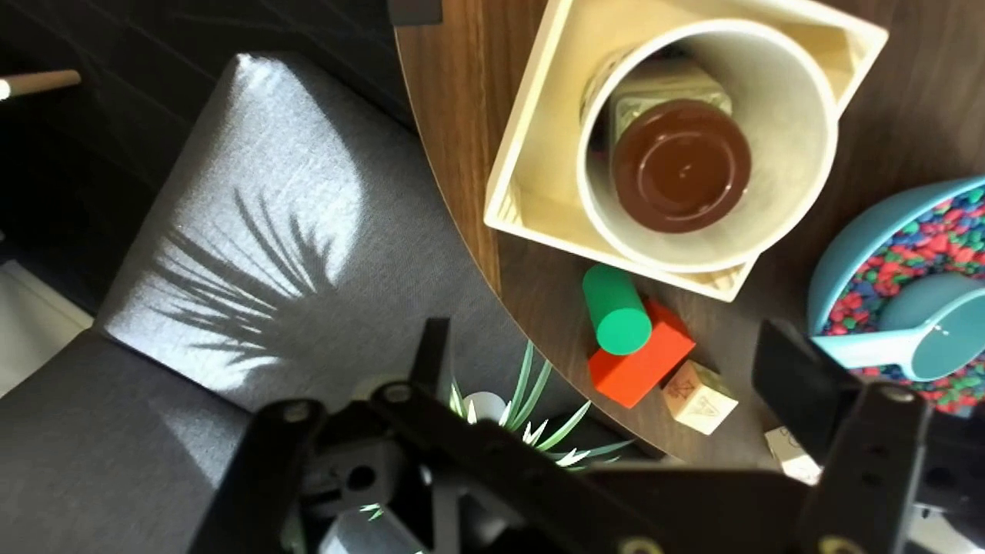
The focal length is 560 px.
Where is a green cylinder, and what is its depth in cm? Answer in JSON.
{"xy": [620, 322], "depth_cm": 29.0}
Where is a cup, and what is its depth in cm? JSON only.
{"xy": [764, 68], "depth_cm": 20.3}
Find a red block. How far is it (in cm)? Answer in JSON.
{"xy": [631, 374], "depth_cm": 33.8}
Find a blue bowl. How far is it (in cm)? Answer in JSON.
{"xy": [873, 228], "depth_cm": 28.4}
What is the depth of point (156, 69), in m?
1.29
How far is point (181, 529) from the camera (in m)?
1.02
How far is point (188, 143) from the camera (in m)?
1.00
